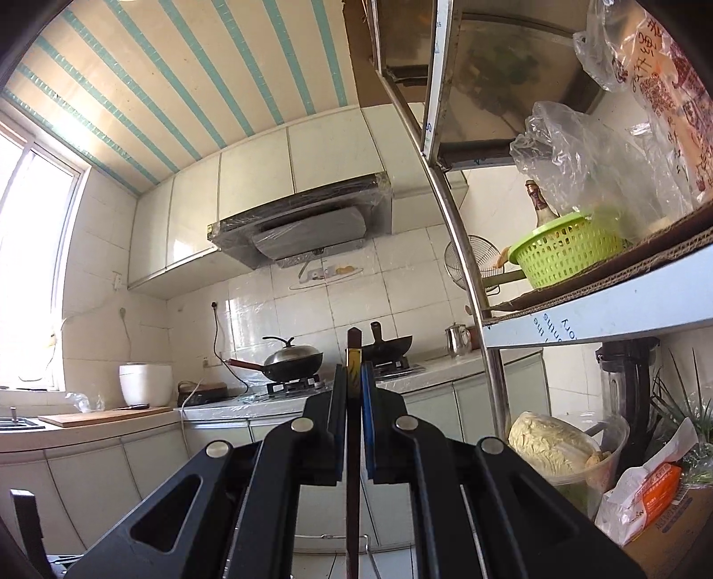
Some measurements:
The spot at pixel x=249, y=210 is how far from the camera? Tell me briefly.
Approximately 1.15 m.
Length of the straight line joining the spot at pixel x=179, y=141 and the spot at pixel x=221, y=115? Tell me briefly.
About 0.33 m, straight-line.
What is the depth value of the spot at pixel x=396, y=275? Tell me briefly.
1.54 m.
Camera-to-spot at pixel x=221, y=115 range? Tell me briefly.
1.15 m from the camera.
